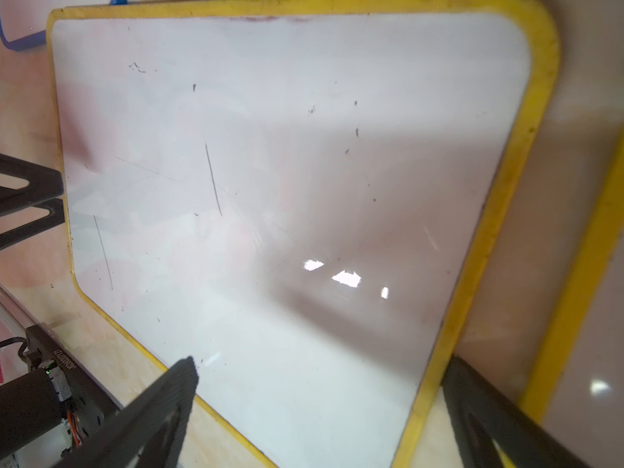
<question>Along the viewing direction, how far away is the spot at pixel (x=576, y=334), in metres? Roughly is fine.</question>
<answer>The depth is 0.08 m.</answer>
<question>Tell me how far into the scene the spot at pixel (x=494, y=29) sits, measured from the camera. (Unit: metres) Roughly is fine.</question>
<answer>0.07 m or so.</answer>
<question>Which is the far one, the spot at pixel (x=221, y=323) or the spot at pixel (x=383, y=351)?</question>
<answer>It would be the spot at pixel (x=221, y=323).</answer>
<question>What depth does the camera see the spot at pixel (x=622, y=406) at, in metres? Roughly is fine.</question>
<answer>Close to 0.08 m.</answer>
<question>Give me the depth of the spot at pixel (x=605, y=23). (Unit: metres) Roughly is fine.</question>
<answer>Around 0.07 m.</answer>
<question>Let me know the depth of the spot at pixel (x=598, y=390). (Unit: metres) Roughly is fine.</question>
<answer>It's roughly 0.08 m from the lens.</answer>
